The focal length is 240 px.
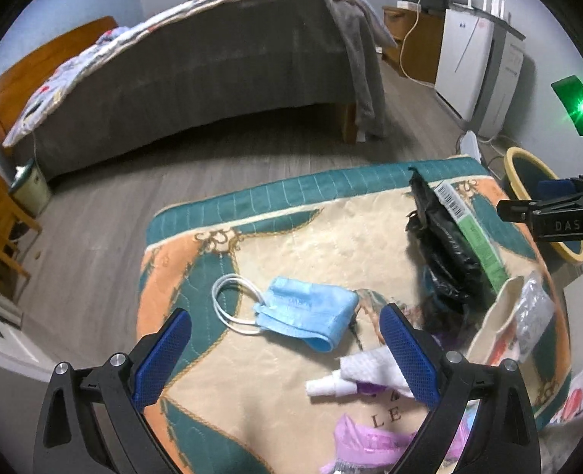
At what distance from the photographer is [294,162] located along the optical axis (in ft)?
2.139

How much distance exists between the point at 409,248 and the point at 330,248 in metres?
0.083

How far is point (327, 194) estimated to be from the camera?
0.255m

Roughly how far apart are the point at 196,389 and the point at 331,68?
674 mm

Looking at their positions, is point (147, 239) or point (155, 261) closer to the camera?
point (155, 261)

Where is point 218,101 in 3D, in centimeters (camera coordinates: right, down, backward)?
(-21.0, -39.3, -57.8)

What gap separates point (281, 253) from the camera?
22.9 centimetres

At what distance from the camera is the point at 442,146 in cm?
68.4

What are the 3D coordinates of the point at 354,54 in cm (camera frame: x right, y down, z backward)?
(14.7, -42.2, -41.0)

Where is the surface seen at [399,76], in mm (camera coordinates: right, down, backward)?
(682, -1009, -1112)

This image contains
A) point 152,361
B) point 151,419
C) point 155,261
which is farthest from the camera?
point 155,261

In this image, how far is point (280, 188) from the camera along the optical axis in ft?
0.871

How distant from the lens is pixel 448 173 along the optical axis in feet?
0.859

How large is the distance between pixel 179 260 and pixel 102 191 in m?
0.808

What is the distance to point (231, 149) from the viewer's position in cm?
71.4

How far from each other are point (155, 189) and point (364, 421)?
30.38 inches

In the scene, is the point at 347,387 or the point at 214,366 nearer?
the point at 347,387

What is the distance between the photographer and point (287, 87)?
54.0cm

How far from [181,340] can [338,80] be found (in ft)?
2.109

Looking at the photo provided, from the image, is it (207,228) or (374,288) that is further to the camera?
(207,228)

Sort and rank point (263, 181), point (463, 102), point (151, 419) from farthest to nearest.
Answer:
point (463, 102)
point (263, 181)
point (151, 419)

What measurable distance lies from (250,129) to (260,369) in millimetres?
789

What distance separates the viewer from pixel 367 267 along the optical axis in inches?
8.51
